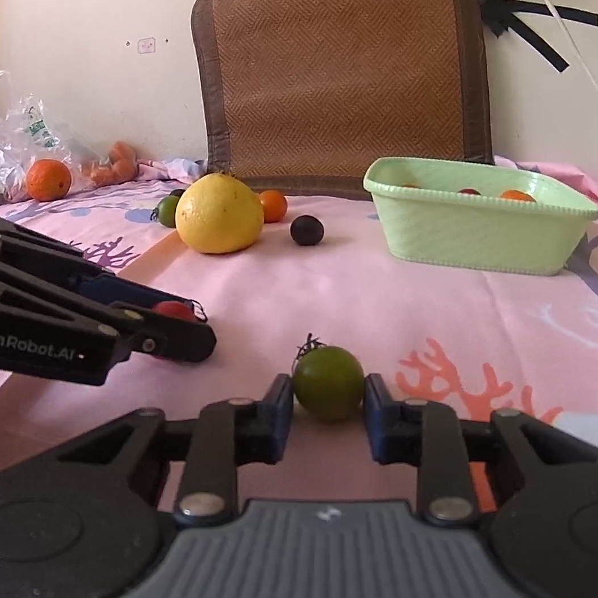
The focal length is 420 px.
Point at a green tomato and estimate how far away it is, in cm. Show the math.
Pixel: (328, 382)
Opposite edges: (313, 415), (343, 348)
Span in pixels = √((343 - 313)² + (415 - 348)²) = 73 px
Real span ≈ 2.6 cm
Depth = focal length × real span / span in pixels = 420 × 2.6 / 73 = 15.0 cm
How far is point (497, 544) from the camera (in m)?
0.04
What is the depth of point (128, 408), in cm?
15.8
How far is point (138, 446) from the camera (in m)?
0.07
